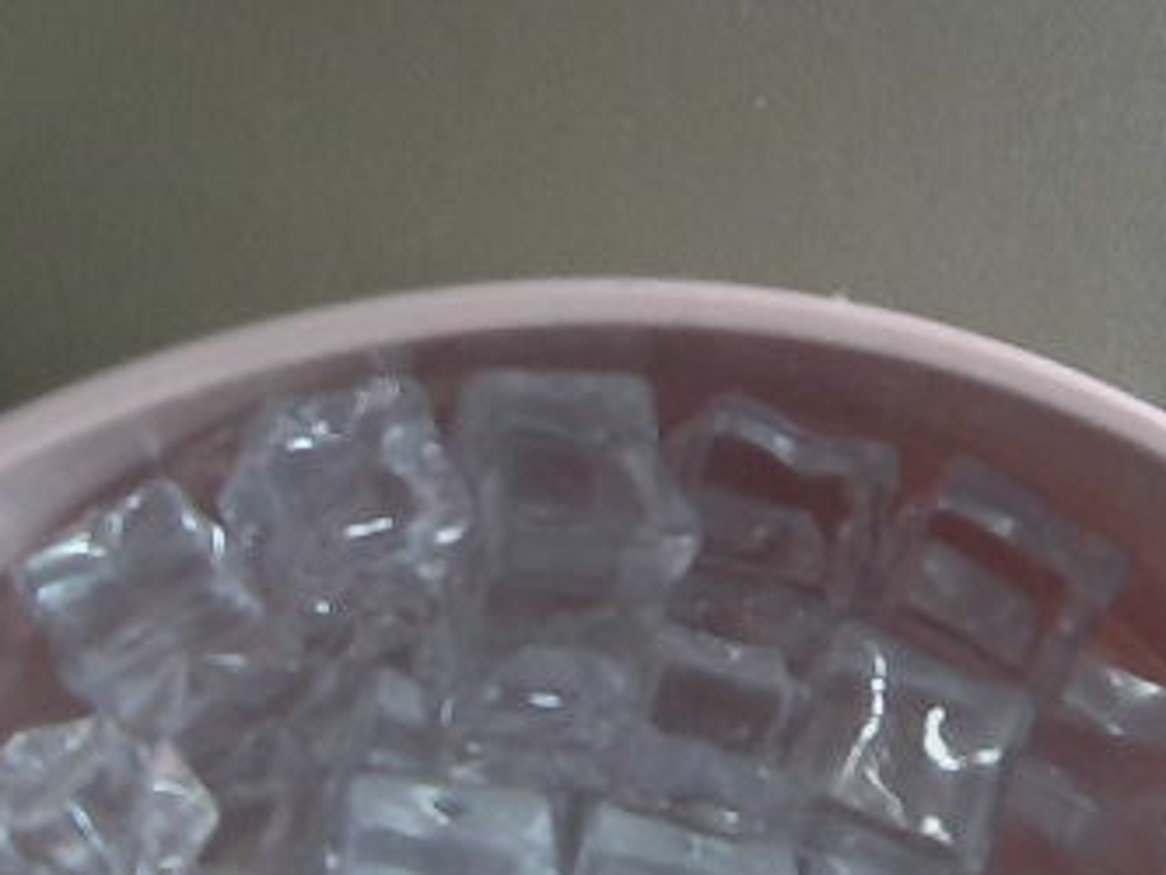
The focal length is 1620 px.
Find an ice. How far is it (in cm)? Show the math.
Pixel: (901, 754)
Edges: (804, 725), (1000, 790)
Apparent span = sqrt((1000 - 804)^2 + (790 - 725)^2) = 206 px
Real span: about 2.3 cm
Depth = focal length * real span / apparent span = 1620 * 2.3 / 206 = 18.1 cm
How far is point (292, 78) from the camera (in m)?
0.21
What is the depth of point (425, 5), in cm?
21.3
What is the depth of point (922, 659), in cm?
17.7
